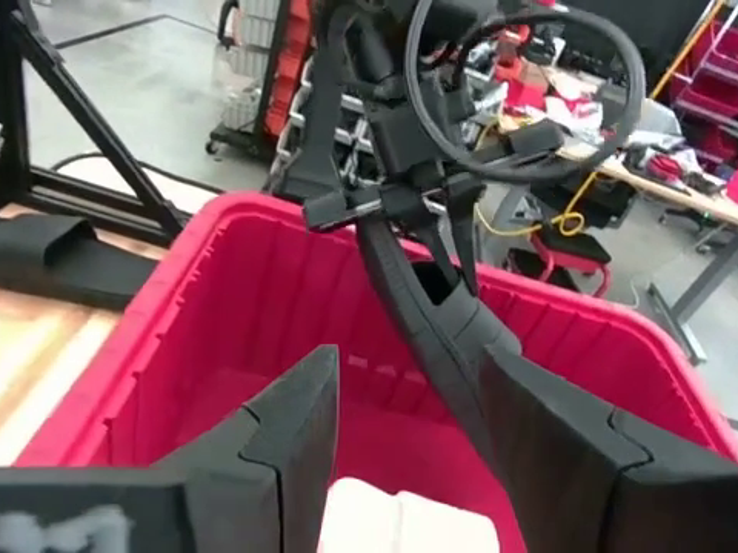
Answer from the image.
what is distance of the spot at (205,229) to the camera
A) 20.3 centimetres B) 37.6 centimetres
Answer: B
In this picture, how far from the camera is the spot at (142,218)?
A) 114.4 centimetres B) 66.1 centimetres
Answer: B
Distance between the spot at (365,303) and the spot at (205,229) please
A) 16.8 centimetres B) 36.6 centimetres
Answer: A
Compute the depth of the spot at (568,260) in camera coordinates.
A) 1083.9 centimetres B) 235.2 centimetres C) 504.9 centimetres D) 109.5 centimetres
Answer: B
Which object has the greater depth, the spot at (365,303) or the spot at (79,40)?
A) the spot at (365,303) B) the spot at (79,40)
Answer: B
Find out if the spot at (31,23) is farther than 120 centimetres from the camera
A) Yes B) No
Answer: B
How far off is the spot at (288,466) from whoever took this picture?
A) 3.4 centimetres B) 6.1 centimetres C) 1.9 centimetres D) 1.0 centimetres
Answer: B
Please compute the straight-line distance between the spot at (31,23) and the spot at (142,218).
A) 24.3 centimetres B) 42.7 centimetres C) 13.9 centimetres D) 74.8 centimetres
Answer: A
